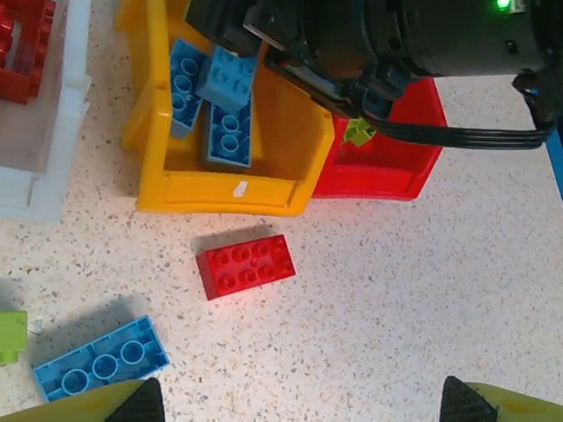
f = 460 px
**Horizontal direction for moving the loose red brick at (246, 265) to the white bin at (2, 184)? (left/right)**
Left.

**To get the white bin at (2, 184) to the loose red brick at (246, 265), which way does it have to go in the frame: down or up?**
Down.

